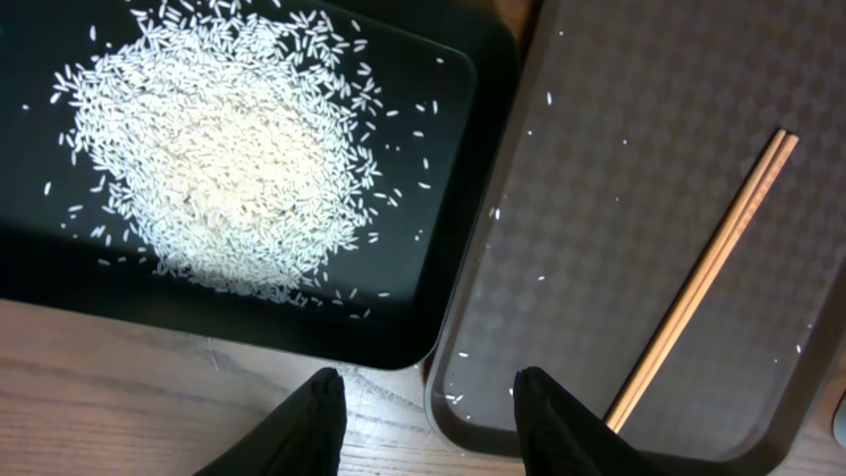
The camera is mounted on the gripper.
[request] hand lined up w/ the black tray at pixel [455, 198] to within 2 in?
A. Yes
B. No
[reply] A
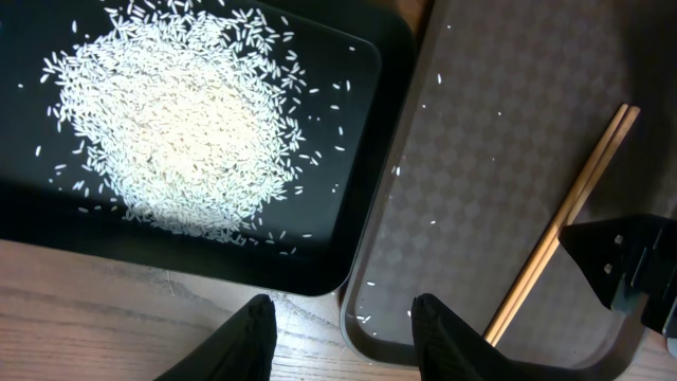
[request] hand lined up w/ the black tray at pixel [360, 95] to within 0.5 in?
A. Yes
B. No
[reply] B
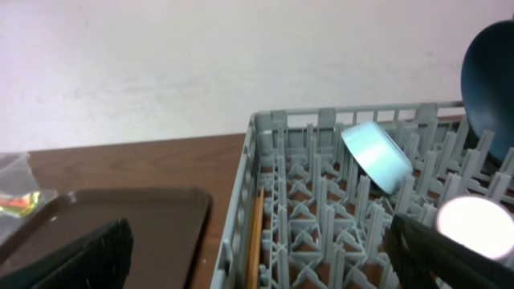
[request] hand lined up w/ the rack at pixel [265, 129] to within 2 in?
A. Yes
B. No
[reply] B
